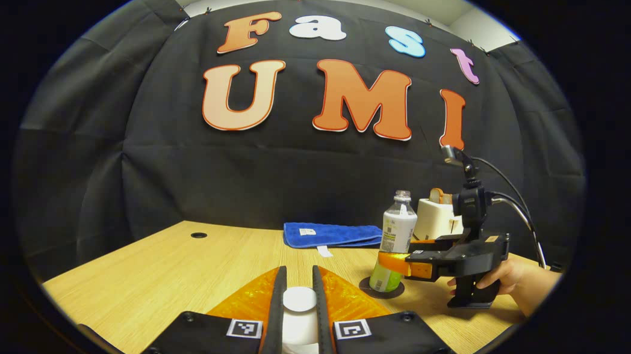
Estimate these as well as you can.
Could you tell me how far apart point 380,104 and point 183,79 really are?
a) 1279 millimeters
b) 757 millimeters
b)
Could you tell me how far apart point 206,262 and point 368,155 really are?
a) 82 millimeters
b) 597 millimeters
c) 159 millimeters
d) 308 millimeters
b)
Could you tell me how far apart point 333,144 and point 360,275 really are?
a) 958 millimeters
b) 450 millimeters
b)
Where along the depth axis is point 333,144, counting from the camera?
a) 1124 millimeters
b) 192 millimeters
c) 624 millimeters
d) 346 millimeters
c)
